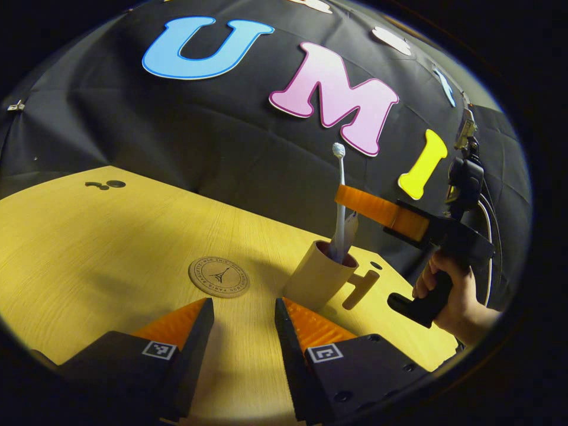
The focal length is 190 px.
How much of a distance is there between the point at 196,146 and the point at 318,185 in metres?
0.371

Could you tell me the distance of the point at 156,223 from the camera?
0.297 meters

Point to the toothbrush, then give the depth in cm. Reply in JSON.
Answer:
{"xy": [341, 219], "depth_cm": 23.9}

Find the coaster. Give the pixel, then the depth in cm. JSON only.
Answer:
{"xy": [219, 276], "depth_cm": 24.9}

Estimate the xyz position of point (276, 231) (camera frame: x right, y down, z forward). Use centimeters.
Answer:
(-2.2, 5.8, 53.5)

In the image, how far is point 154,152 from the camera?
0.430 metres

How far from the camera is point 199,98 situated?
0.359 m

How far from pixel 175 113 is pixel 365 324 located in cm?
68.6

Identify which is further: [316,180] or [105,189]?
[316,180]

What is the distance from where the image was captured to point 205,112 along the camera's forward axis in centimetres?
38.7

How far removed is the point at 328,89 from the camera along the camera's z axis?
396mm

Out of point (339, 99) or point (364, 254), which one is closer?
point (339, 99)

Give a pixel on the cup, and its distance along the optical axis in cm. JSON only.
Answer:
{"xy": [318, 276], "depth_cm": 23.6}

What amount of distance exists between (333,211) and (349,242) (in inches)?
15.17

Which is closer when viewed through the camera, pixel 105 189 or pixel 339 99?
pixel 105 189

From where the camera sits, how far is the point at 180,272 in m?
0.221

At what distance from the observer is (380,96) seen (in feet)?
1.361

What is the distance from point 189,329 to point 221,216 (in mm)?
404

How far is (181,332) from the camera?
0.261 feet

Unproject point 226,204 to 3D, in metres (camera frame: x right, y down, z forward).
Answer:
(-0.179, -0.031, 0.576)
